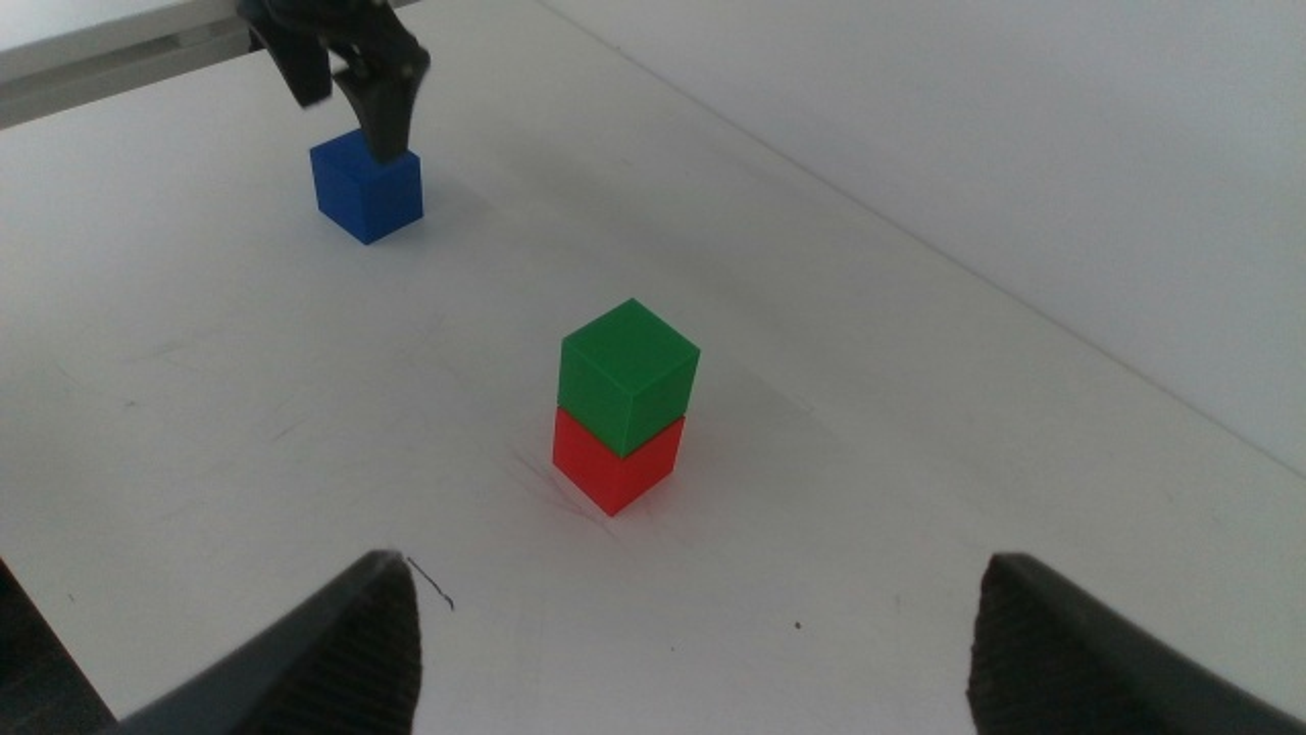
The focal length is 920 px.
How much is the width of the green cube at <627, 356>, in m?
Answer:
0.071 m.
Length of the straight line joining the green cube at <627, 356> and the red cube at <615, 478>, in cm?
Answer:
7.4 cm.
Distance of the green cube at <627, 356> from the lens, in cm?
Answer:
45.2 cm.
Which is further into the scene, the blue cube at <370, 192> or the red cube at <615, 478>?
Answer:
The blue cube.
